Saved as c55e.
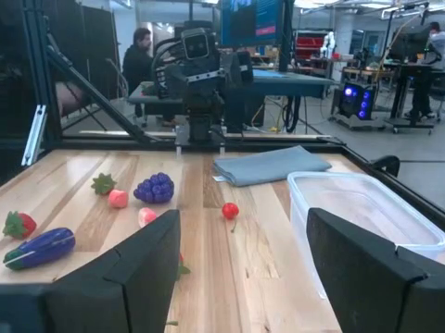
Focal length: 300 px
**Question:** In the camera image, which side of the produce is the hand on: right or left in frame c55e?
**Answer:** Right

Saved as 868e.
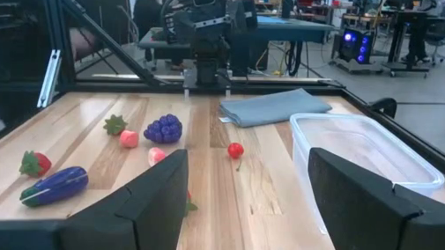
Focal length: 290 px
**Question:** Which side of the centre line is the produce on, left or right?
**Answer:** Left

